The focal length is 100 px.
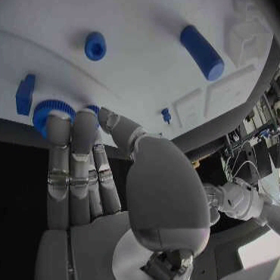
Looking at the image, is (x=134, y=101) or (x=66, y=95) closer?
(x=66, y=95)

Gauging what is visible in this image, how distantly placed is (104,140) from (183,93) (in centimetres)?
16.2

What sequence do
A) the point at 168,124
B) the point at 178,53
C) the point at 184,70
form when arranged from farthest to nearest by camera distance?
the point at 168,124 → the point at 184,70 → the point at 178,53

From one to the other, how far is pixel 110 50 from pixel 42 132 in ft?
0.384

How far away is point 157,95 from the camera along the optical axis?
0.137 metres

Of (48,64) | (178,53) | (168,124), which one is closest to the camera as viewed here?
(48,64)

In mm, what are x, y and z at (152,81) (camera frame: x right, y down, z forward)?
(16, -54, 112)

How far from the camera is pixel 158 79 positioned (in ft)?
0.368

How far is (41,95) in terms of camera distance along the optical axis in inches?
2.84

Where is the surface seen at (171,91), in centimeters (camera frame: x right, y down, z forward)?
(4.6, -5.5, 13.8)

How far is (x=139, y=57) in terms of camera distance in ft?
0.266

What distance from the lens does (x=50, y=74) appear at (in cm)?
6.3

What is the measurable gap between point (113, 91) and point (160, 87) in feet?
0.190

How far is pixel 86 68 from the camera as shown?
69 mm

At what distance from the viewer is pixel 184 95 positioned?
151 mm

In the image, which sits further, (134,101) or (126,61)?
(134,101)

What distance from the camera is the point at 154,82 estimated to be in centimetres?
11.5

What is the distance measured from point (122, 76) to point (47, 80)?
0.075 m

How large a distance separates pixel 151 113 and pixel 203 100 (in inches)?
4.17

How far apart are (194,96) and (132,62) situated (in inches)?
4.53

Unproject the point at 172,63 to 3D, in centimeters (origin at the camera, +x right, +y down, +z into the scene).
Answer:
(3.5, -6.3, 9.5)

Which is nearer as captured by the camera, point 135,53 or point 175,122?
point 135,53

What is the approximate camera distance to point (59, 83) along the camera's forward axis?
7.4 cm
